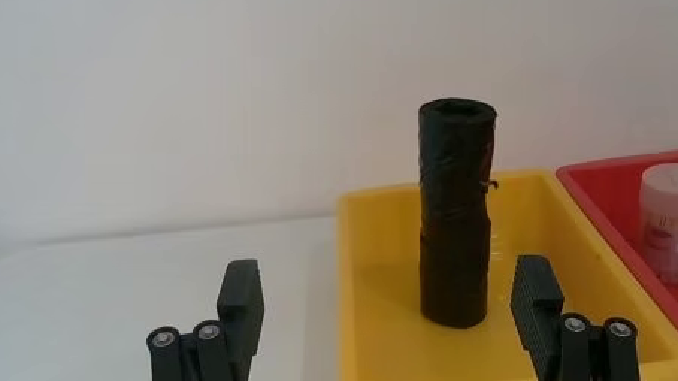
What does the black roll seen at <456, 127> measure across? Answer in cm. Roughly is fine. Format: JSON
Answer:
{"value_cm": 4}
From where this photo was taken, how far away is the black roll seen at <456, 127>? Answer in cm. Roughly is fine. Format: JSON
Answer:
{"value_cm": 35}
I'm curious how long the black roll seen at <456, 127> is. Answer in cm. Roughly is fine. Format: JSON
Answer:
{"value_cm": 16}
